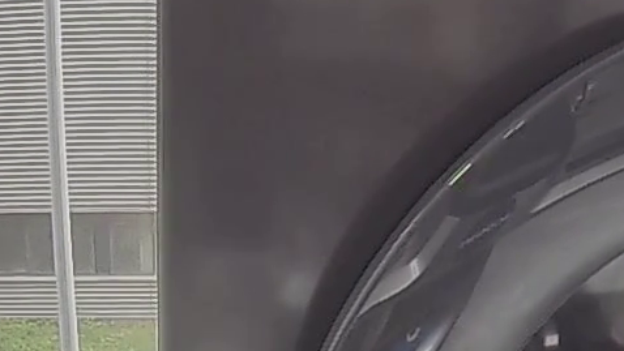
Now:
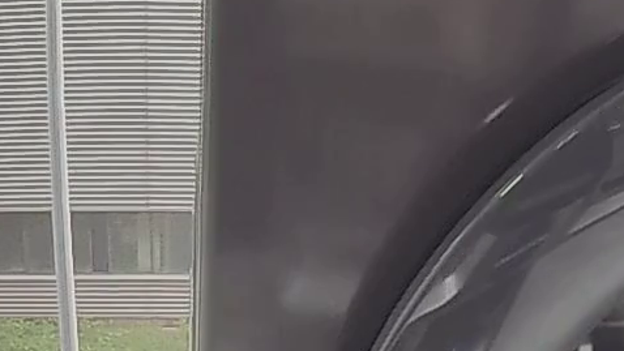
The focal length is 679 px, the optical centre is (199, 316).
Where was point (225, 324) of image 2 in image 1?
[190, 314]
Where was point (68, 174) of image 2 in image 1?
[68, 178]
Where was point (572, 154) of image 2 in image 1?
[527, 142]
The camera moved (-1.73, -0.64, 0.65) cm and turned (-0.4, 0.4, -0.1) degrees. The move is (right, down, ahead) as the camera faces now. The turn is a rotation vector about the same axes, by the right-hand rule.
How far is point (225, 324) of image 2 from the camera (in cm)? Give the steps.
Same point in image 1: (190, 314)
Lens distortion: small
With the camera's turn undone = (190, 314) rotated by (0.4, -0.4, 0.1) degrees = (185, 309)
Parallax in x = 185 − 225 = -40 px
Pixels from centre = 185 − 199 = -14 px
Depth = (focal length × move right − pixels from centre × move ahead) / parallax = (679 × (-1.73) − (-14) × 0.65) / (-40) = (-1174.67 − (-9.1)) / (-40) = -1165.57 / (-40) = 29.1 cm
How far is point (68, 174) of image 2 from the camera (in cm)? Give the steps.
Same point in image 1: (68, 178)
Lens distortion: small
With the camera's turn undone = (68, 178) rotated by (0.4, -0.4, 0.1) degrees = (63, 173)
Parallax in x = 63 − 68 = -5 px, too small to triangulate
Depth ≈ 101.6 cm
